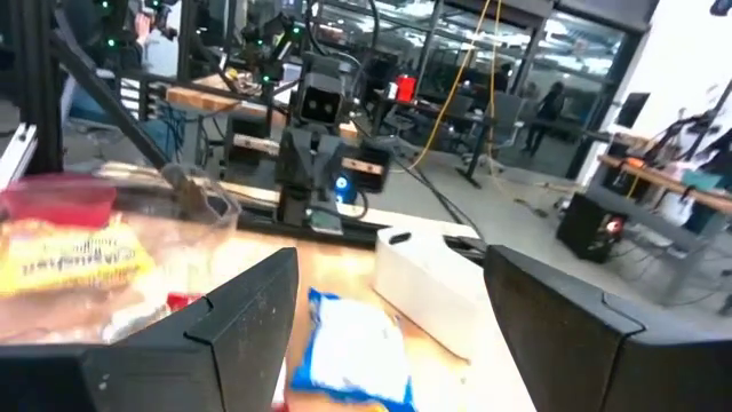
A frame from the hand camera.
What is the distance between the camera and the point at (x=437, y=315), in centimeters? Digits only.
45.3
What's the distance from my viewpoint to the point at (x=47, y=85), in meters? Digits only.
0.483
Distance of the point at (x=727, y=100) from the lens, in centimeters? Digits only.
292.6
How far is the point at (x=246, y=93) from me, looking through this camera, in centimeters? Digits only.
162.2
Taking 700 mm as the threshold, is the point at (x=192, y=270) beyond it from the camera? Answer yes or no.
No.
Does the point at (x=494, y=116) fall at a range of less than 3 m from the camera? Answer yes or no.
No.
